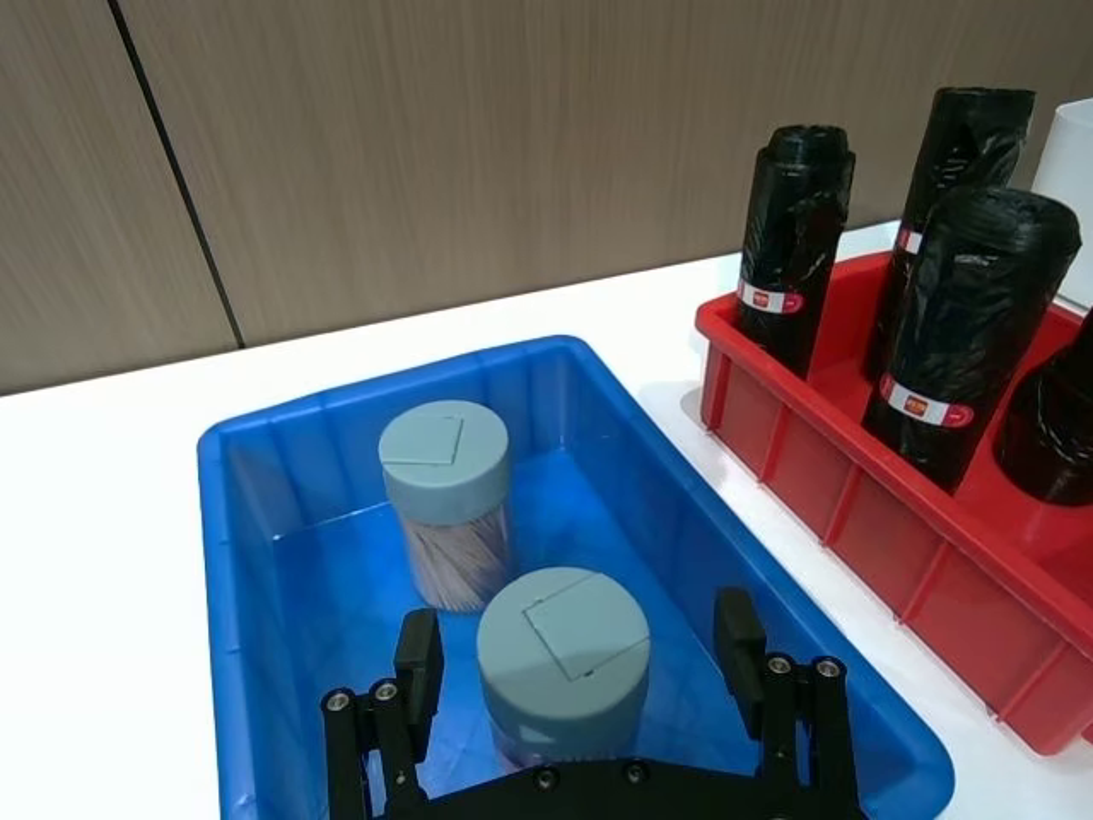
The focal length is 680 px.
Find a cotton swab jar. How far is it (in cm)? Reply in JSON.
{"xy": [446, 448], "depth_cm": 25.1}
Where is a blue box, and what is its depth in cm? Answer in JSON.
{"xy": [313, 593], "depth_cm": 29.8}
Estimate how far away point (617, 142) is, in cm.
47.2
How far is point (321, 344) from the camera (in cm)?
46.5
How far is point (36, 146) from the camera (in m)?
0.354
